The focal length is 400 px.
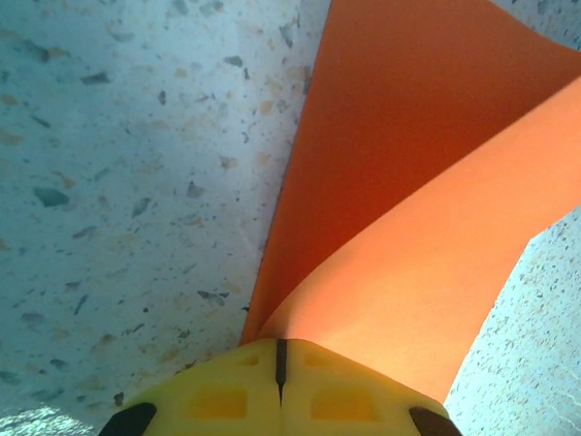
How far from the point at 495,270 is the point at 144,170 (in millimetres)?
125

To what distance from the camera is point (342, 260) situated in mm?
94

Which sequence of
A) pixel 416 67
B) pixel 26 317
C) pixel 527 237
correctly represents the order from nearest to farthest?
pixel 26 317
pixel 416 67
pixel 527 237

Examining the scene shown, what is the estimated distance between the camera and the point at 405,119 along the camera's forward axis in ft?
0.282

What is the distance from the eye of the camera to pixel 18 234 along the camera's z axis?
0.055m

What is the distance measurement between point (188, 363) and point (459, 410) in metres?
0.142

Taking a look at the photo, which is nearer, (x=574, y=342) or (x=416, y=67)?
(x=416, y=67)

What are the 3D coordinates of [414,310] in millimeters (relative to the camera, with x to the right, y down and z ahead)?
(37, 28, 122)

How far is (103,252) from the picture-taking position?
63 mm

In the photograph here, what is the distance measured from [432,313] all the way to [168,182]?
9.9cm

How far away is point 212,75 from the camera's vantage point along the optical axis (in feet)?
0.201

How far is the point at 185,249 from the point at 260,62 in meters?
0.034

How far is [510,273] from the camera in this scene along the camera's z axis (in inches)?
5.82

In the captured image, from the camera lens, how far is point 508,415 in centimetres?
21.5

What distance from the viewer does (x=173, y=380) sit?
70 millimetres

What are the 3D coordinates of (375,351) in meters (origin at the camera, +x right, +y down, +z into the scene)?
(0.025, 0.039, 0.120)

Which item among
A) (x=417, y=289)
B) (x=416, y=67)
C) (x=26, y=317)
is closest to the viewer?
(x=26, y=317)

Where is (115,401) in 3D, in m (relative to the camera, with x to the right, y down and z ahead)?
(-0.033, 0.035, 0.075)

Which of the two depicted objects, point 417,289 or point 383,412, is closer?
point 383,412

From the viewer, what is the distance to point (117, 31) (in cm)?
5.2

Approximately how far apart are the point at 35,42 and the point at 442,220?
0.097m

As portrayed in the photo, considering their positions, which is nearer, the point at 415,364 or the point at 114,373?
the point at 114,373

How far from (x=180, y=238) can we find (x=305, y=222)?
0.026m
